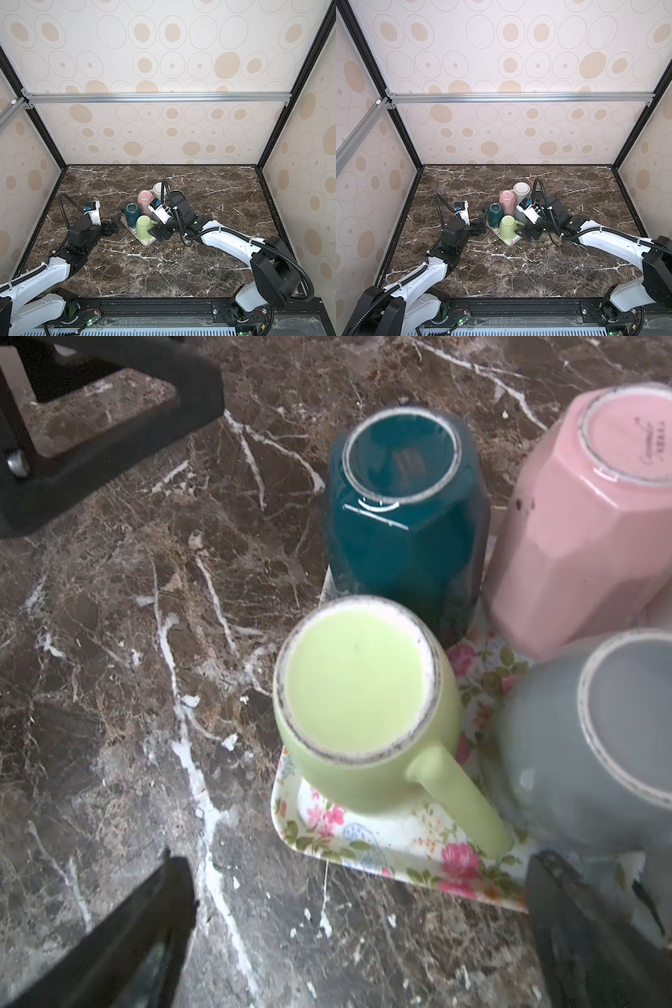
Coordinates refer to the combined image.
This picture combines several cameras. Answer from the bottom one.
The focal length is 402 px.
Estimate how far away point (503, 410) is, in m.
0.316
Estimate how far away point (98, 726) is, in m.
0.260
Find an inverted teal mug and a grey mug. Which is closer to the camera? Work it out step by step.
Inverted teal mug: at (404, 539), depth ≈ 15.9 cm
Grey mug: at (659, 738), depth ≈ 12.0 cm
Compare the depths: 12.0 < 15.9
Answer: grey mug
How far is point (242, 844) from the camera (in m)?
0.223
